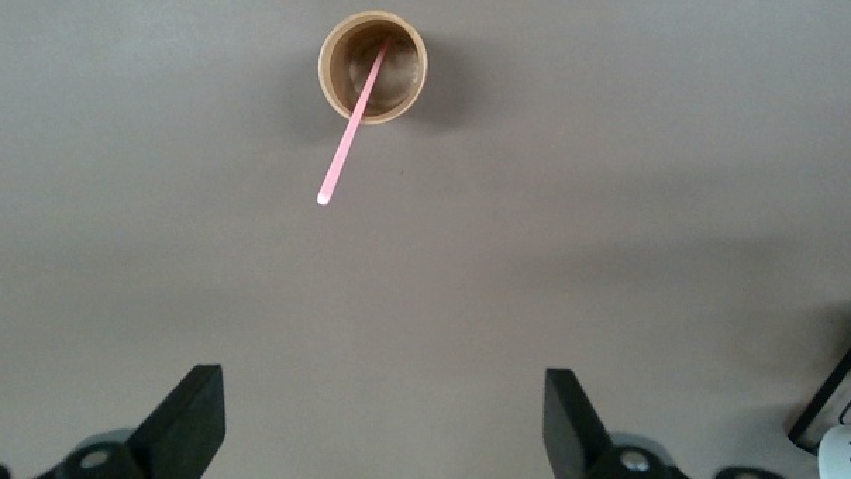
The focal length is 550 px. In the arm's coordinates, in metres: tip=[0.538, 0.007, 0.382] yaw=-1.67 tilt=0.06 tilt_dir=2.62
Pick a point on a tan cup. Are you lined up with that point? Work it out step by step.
Tan cup: at (402, 71)
Where the gripper would land: (420, 177)
Offset right in the image ≈ -0.016 m
Offset up in the image ≈ 0.104 m
Image right, in the arm's axes = (cos(yaw), sin(yaw)) = (cos(-1.67), sin(-1.67)) = (-0.099, -0.995)
Image up, in the arm's axes = (-sin(yaw), cos(yaw)) = (0.995, -0.099)
Move = offset right × image right + offset up × image up = -0.016 × (-0.099, -0.995) + 0.104 × (0.995, -0.099) = (0.105, 0.006) m
Target = tip + move = (0.538, 0.007) + (0.105, 0.006) = (0.643, 0.013) m
Length of the move = √(0.105² + 0.006²) = 0.105 m
Lined up (within 0.02 m)? 0.105 ≥ 0.02, so no
